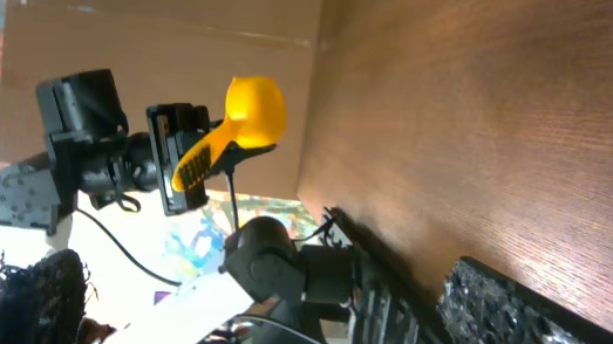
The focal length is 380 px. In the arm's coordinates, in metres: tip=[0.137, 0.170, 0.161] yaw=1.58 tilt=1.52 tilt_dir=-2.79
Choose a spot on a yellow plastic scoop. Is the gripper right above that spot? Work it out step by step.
Yellow plastic scoop: at (253, 125)
Going straight down, the gripper lands: right of the picture
Error right in the picture ≈ -0.126 m
Error up in the picture ≈ 0.185 m
Picture right, in the arm's axes = (cos(yaw), sin(yaw)) = (cos(1.58), sin(1.58)) = (-0.009, 1.000)
Picture up, in the arm's axes = (-sin(yaw), cos(yaw)) = (-1.000, -0.009)
Move = error right × picture right + error up × picture up = -0.126 × (-0.009, 1.000) + 0.185 × (-1.000, -0.009) = (-0.184, -0.128) m
Target = tip + move = (0.137, 0.170) + (-0.184, -0.128) = (-0.047, 0.042) m
Distance to move = √((-0.184)² + (-0.128)²) = 0.224 m
Lined up (within 0.02 m)? 0.224 ≥ 0.02, so no
